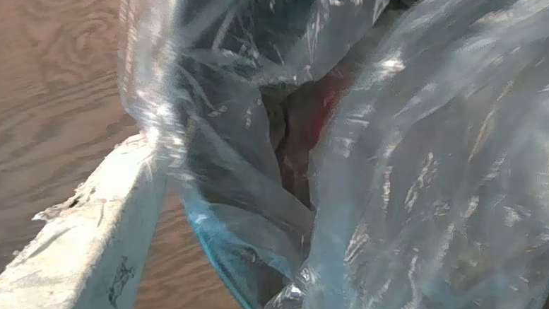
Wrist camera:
sensor-to-point (46,113) distance (m): 0.49
Euclidean point (171,298)–point (205,287) (m): 0.04
straight-line distance point (44,199) to point (7,1) (m): 0.20
depth at point (105,47) (m): 0.46
point (44,199) depth estimate (m): 0.50
